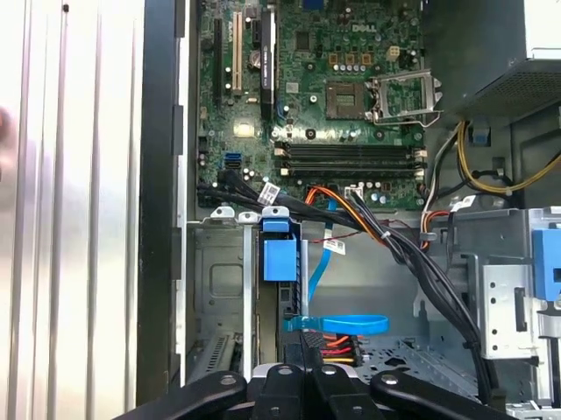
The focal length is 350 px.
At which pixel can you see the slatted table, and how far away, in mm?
(79, 175), 381 mm

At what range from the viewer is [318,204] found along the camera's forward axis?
1.199ft

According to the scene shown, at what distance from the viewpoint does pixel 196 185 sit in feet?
1.17

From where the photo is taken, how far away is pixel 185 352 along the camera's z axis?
21.2 centimetres

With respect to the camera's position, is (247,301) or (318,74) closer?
(247,301)

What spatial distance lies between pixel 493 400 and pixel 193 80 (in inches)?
14.31

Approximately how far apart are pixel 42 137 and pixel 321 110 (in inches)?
12.21

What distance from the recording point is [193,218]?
34.2cm

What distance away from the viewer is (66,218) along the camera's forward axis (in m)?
0.38

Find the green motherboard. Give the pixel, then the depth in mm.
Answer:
(333, 96), 380 mm

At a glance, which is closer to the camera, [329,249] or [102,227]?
[329,249]

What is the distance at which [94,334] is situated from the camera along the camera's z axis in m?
0.37

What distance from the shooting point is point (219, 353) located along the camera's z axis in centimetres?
30.8

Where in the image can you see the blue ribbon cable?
(337,324)

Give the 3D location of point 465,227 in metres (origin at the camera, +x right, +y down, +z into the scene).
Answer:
(0.166, 0.011, 0.306)

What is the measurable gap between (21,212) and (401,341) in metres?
0.44

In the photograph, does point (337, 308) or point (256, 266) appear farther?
point (337, 308)

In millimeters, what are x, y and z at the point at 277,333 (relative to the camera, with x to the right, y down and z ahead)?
(-1, 77, 224)

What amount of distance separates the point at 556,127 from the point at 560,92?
0.177ft

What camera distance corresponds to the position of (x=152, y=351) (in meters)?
0.20
